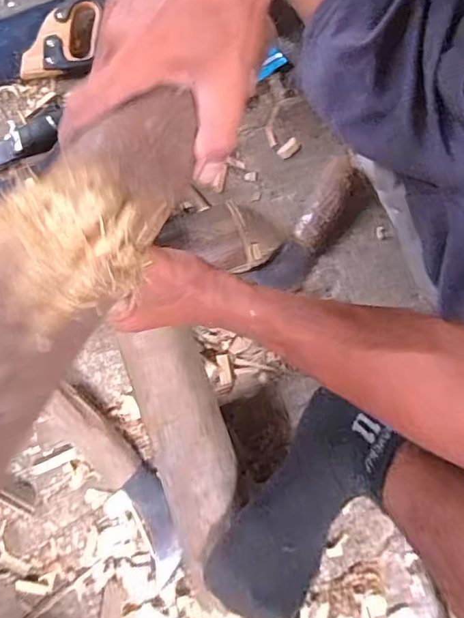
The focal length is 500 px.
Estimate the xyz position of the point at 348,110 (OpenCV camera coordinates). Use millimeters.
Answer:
(118, -207, 480)

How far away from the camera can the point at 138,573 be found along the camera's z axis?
2.033 feet

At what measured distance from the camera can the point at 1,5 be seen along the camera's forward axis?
0.614 meters

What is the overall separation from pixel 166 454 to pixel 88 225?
0.347m

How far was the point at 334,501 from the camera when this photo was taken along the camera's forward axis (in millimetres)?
542

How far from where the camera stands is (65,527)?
24.49 inches

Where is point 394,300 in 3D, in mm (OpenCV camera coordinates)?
(193, -28, 650)

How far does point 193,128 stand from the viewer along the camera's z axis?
0.266 m

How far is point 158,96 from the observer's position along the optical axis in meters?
0.255

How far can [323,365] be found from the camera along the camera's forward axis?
387 millimetres

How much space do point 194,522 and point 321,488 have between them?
0.121 m

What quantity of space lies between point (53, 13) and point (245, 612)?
699 mm

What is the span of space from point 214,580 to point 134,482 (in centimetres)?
13.7

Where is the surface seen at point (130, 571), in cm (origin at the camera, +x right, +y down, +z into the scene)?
(-11.1, 24.4, 61.9)

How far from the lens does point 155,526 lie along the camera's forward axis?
62.5 cm

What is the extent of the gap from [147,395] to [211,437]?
0.071 metres

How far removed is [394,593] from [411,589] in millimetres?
18

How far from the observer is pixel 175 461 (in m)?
0.533
